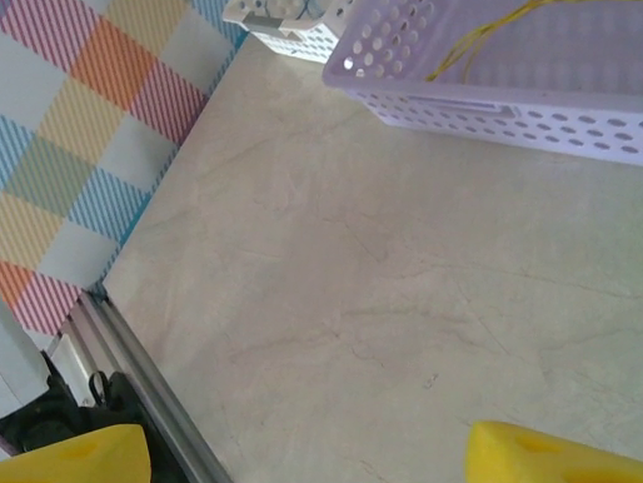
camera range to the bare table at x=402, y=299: 0.364 m
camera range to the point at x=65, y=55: 0.618 m
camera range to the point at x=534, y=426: 0.275 m
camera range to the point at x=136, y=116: 0.697 m
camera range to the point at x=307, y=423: 0.371 m
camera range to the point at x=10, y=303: 0.667 m
